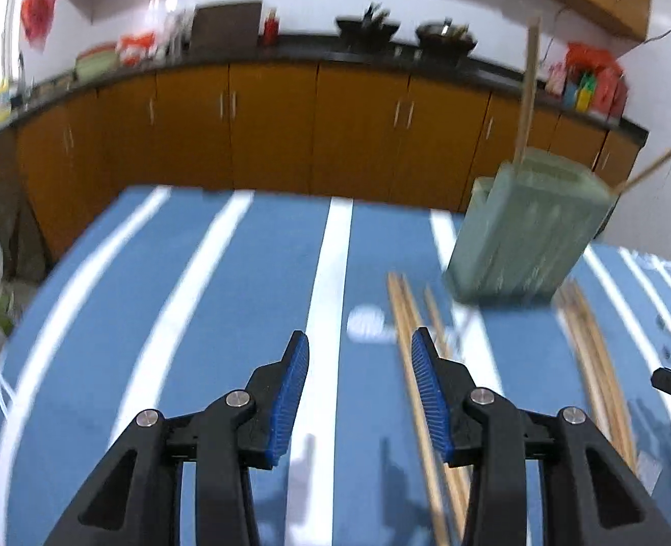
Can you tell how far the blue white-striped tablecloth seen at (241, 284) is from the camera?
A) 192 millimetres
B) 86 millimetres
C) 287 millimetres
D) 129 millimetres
C
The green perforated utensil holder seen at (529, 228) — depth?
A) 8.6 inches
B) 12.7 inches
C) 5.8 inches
A
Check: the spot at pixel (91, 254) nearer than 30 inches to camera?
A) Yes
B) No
A
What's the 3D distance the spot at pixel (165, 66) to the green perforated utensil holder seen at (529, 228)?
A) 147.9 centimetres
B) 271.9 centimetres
A
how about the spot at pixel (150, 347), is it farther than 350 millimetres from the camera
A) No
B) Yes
A
